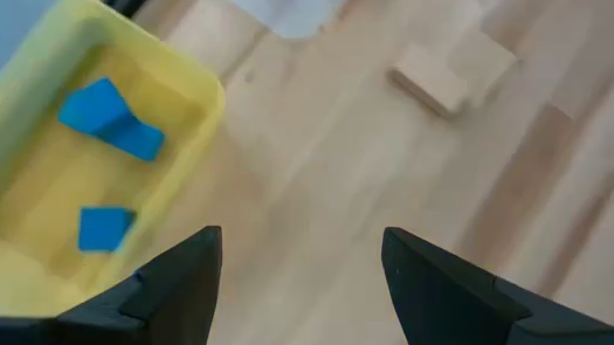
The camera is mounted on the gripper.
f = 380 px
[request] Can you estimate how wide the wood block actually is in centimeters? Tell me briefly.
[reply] Side to side, the width of the wood block is about 3.6 cm.
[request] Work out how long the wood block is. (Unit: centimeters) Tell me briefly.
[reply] Physically, the wood block is about 6.0 cm in length.
